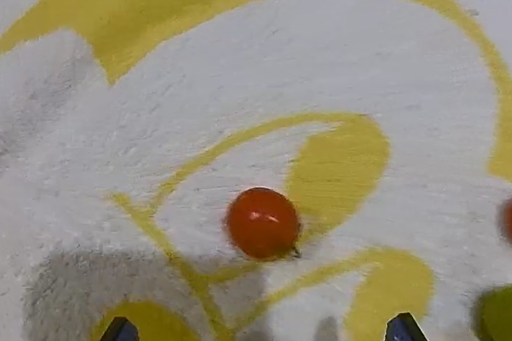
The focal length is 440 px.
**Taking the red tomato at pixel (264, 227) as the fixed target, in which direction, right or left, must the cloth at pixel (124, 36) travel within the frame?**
right

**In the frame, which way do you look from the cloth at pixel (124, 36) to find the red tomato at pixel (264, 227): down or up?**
down

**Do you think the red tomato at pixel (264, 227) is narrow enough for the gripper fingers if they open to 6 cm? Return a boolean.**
true

